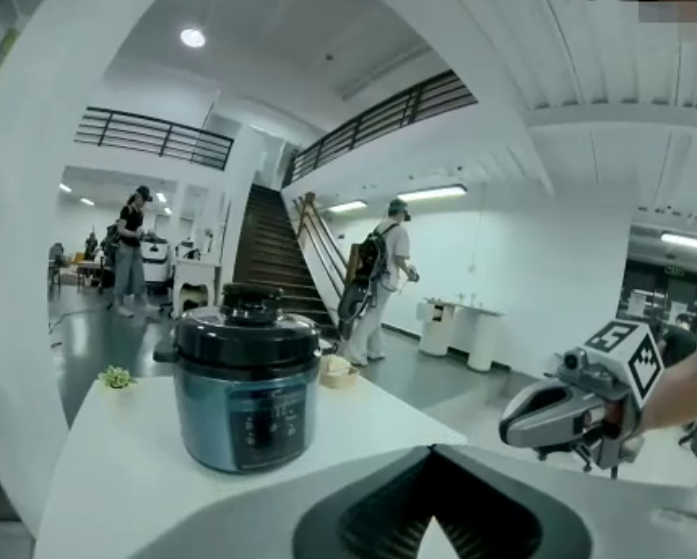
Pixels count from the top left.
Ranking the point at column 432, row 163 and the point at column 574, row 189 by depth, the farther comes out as the point at column 432, row 163.
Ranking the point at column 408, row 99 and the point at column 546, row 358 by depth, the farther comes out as the point at column 408, row 99.
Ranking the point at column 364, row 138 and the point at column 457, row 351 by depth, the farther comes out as the point at column 364, row 138.
